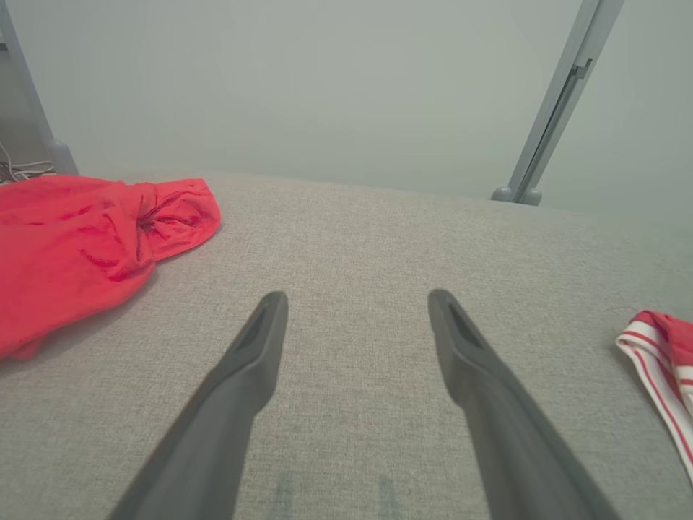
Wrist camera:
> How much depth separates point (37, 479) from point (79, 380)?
1.5 inches
